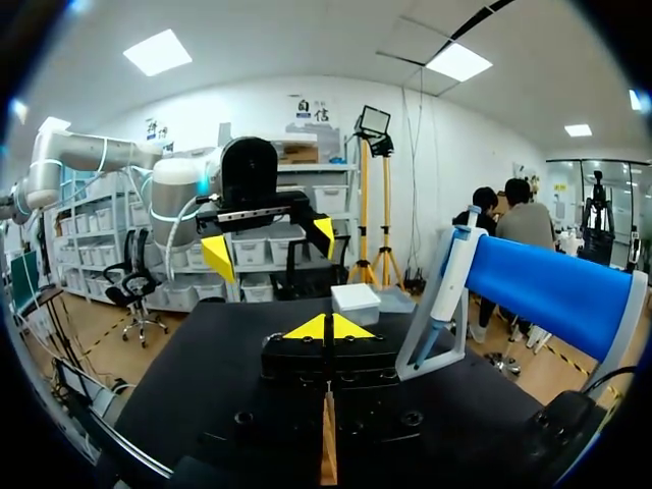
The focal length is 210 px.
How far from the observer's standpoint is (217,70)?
1567mm

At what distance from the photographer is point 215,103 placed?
6.203 ft

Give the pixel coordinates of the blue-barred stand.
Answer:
(555, 286)

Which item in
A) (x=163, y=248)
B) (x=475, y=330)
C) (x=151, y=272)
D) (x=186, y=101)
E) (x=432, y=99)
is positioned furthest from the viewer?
(x=432, y=99)

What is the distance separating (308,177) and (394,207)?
1.052 m

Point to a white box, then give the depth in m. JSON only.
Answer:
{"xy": [356, 303], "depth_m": 0.503}

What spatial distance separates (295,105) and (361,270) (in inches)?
74.91

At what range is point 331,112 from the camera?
84.40 inches

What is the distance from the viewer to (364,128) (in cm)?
152.7

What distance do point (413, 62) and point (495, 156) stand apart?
7.281 ft

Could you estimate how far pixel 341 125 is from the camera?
2.188m

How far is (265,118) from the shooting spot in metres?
2.038

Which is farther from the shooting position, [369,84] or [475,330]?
[369,84]

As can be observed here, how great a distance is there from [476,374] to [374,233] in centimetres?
216.1

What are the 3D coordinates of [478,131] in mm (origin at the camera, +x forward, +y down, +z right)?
(2506, -1701, 2351)

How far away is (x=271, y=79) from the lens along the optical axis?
1952 mm

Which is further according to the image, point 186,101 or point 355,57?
point 186,101

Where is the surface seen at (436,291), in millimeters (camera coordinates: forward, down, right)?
(280, 77, 154)

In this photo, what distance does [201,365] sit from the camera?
1.075ft
